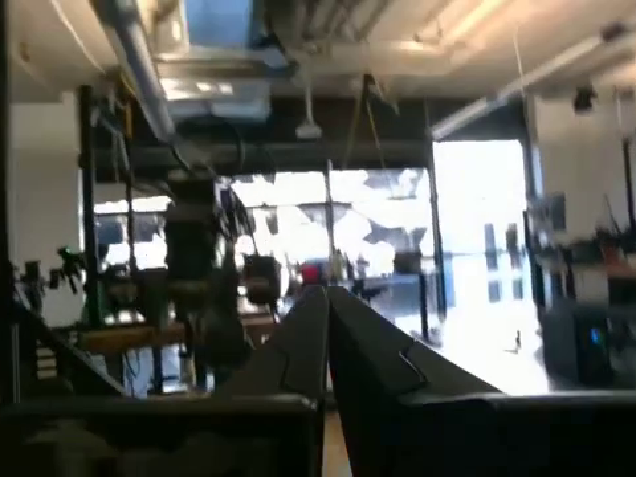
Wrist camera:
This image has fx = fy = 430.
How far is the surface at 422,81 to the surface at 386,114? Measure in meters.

0.461

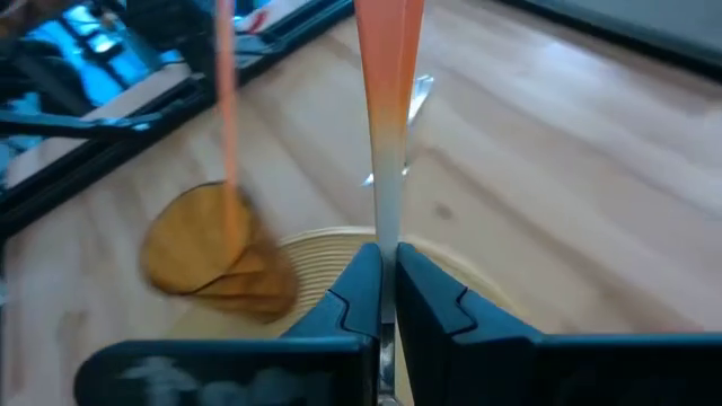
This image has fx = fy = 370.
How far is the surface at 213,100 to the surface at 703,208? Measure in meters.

0.565

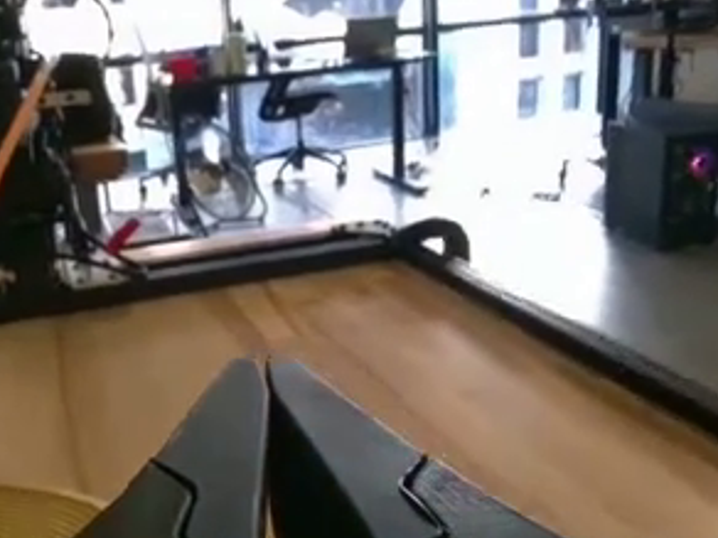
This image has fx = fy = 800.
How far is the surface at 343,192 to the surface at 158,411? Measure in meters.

3.859

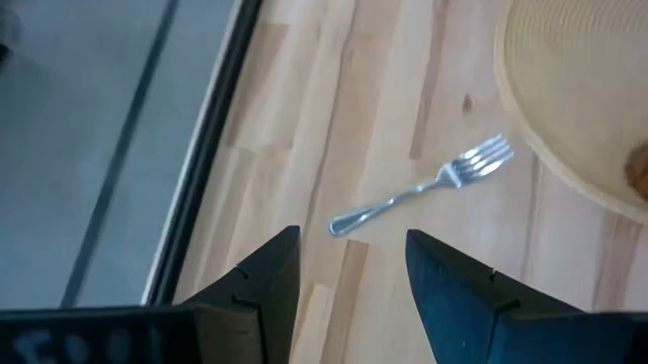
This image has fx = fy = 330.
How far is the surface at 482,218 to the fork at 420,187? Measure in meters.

0.065

